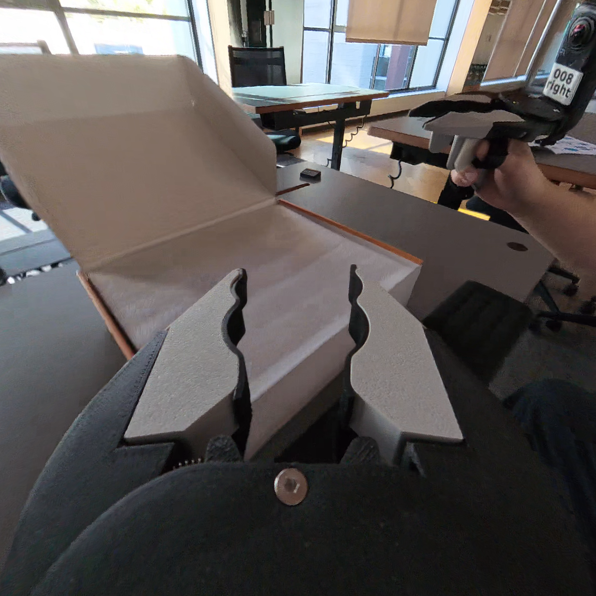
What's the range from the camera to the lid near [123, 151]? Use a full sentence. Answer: Seen from the camera, the lid near [123, 151] lies at a depth of 45.6 centimeters.
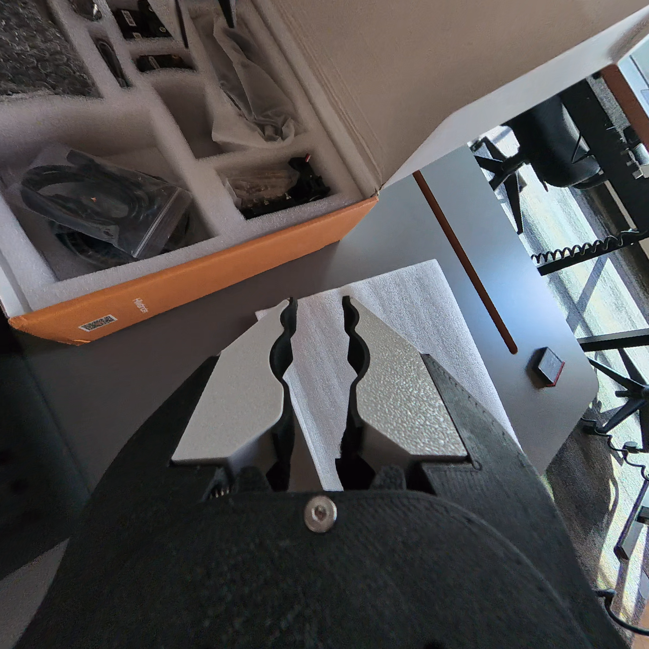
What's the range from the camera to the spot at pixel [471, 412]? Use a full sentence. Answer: Seen from the camera, the spot at pixel [471, 412] lies at a depth of 7.4 centimeters.
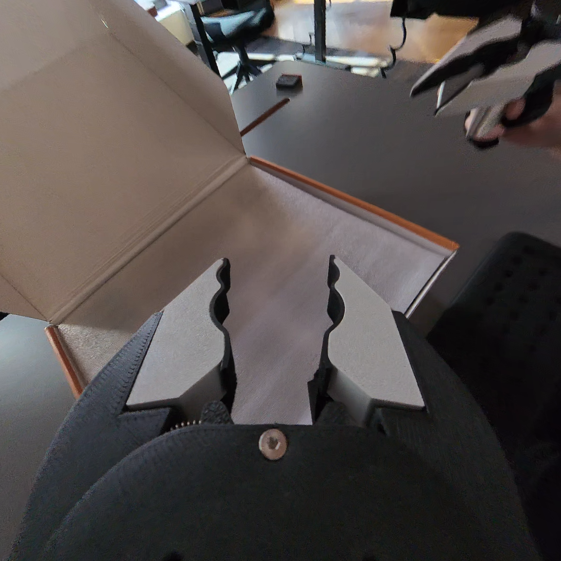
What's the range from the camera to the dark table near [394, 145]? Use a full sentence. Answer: Seen from the camera, the dark table near [394, 145] lies at a depth of 41.4 centimeters.
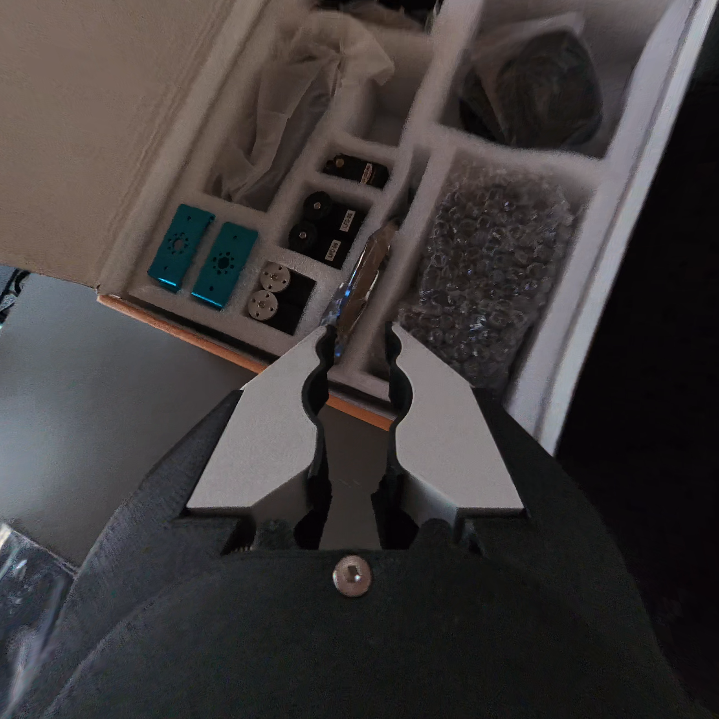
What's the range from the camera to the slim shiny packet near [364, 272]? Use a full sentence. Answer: Seen from the camera, the slim shiny packet near [364, 272] lies at a depth of 19.4 centimeters.
